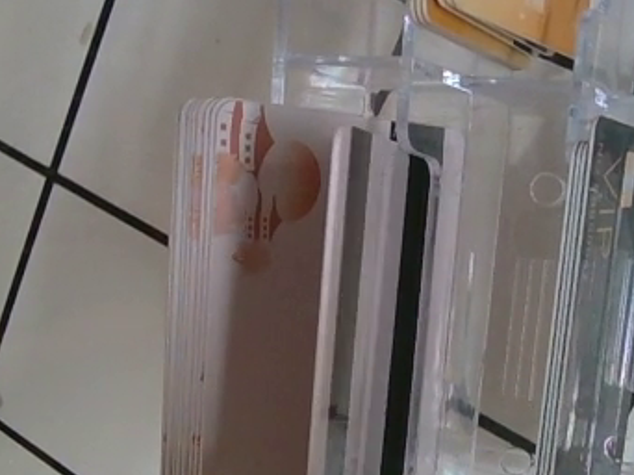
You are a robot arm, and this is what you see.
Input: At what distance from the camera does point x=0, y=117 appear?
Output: 0.268 m
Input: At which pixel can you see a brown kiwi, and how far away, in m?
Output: I can't see the brown kiwi here.
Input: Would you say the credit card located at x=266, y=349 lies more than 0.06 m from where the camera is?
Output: yes
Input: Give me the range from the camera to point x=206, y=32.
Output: 0.236 m
